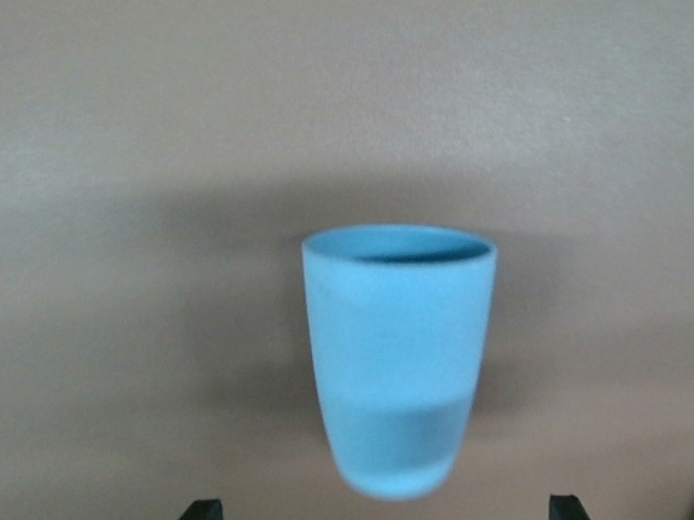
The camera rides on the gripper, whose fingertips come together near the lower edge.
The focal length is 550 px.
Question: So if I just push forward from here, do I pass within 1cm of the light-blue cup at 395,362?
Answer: no

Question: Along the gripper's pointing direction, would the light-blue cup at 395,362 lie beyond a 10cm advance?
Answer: no

